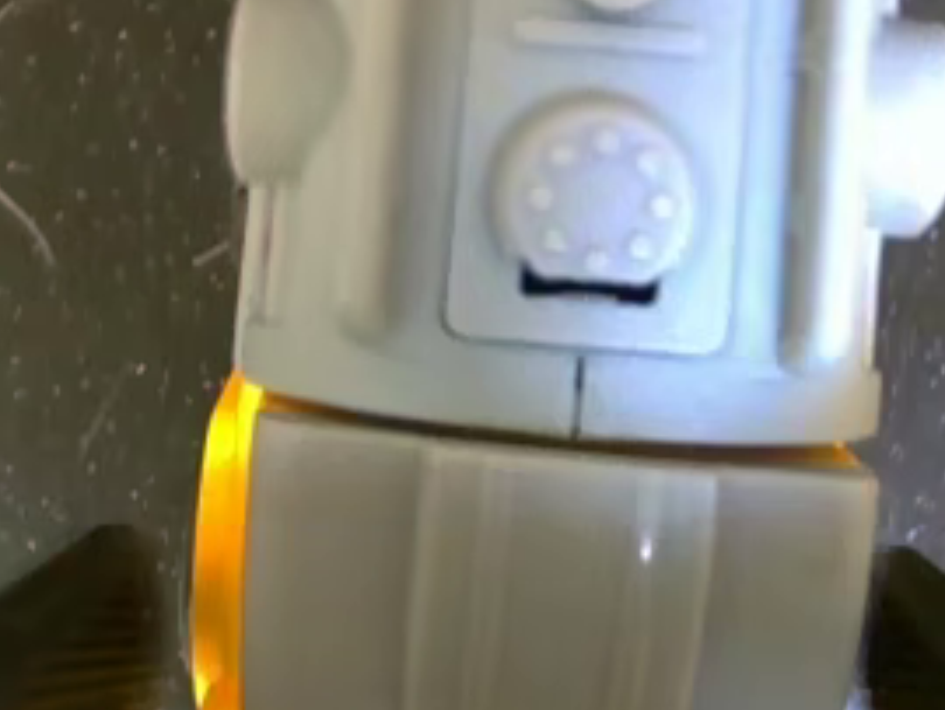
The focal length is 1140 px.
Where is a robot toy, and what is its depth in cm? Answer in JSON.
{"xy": [575, 225], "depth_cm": 6.9}
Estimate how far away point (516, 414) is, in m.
0.07
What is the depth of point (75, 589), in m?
0.09
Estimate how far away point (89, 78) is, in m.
0.14
